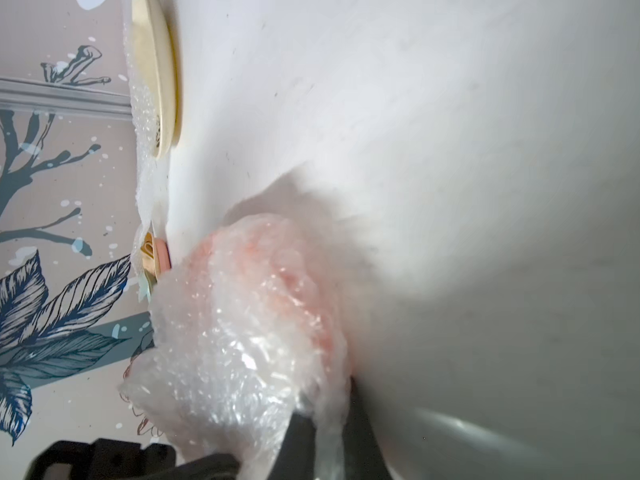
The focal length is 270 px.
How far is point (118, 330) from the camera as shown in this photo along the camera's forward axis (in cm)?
63.8

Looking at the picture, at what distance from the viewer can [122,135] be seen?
2.223ft

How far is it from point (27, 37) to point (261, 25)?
0.65m

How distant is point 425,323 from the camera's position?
2.62 inches

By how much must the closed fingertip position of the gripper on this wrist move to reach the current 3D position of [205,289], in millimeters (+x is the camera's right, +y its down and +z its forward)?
(-51, -31, 16)

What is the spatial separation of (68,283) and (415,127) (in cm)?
78.8

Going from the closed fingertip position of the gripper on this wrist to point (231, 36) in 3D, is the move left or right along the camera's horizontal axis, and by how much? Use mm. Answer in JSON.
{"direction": "left", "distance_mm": 47}

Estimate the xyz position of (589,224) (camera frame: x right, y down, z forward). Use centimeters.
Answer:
(4.2, -0.2, 4.0)

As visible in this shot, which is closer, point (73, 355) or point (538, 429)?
point (538, 429)

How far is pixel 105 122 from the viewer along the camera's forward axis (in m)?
0.66

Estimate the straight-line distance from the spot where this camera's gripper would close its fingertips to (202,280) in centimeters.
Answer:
6.5

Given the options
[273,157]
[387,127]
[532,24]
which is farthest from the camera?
[273,157]

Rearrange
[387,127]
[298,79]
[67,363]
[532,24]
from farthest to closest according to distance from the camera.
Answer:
[67,363], [298,79], [387,127], [532,24]

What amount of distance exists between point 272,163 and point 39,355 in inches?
29.49

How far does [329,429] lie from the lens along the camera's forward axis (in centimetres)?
7.8

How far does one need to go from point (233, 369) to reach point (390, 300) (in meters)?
0.06

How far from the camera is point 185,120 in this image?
0.24 m

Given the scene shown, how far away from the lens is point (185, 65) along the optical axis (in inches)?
8.55

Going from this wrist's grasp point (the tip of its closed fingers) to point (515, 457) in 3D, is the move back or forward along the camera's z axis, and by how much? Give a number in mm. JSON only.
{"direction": "back", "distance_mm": 42}

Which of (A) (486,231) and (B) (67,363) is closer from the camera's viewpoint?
(A) (486,231)

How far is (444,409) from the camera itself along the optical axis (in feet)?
0.22

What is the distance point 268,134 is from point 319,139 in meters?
0.04

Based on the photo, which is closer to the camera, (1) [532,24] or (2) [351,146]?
(1) [532,24]

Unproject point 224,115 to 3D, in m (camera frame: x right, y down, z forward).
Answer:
(-0.054, -0.067, 0.156)

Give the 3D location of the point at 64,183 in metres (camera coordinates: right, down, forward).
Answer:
(-0.562, -0.116, 0.610)

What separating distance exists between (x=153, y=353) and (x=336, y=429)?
0.09 metres

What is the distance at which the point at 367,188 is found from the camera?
0.237 ft
